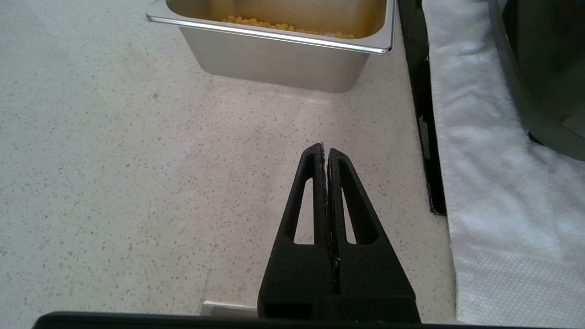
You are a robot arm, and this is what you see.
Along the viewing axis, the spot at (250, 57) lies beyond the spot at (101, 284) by 49 millimetres.
